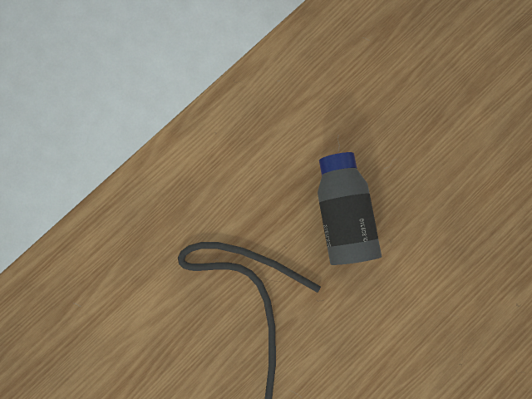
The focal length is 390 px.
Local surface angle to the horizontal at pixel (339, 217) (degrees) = 30
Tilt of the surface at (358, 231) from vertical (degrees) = 85
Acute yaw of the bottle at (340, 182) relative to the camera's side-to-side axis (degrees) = 81
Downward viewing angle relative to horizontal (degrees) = 84
